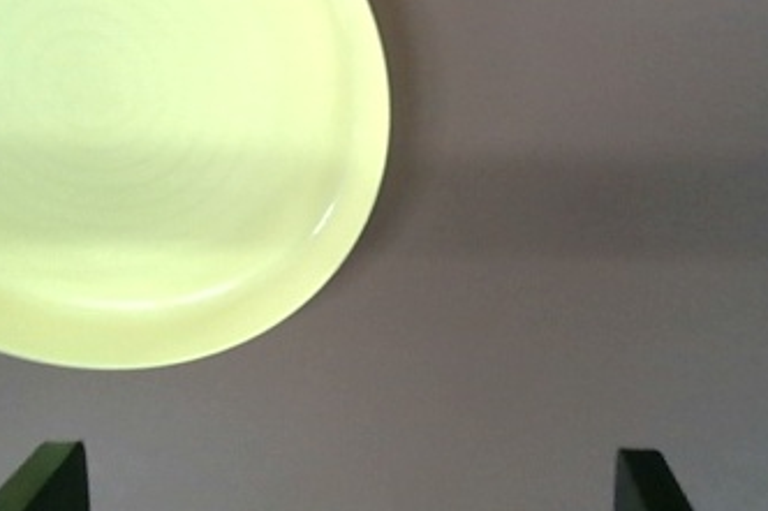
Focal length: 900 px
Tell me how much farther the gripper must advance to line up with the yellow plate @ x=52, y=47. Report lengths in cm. 10.8 cm
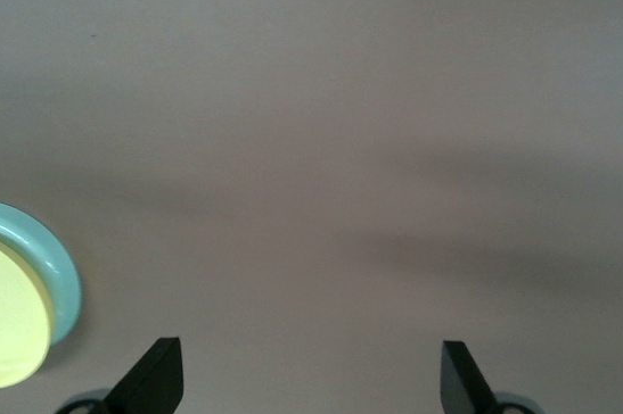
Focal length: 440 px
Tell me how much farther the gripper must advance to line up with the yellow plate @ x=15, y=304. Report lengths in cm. 26.5 cm
